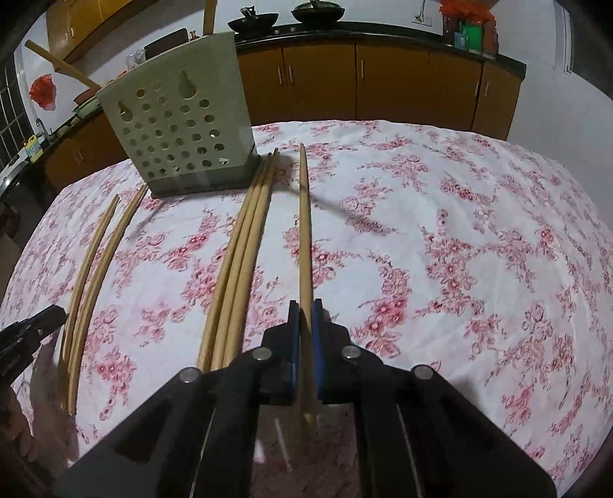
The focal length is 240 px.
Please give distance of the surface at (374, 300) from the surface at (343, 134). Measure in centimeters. 22 cm
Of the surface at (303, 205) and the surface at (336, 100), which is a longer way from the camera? The surface at (336, 100)
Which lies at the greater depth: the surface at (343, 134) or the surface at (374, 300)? The surface at (343, 134)
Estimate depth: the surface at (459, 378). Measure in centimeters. 9 cm
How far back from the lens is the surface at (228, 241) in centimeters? 17 cm
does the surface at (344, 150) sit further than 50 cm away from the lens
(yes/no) No
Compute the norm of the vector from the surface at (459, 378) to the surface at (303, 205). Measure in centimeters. 17 cm
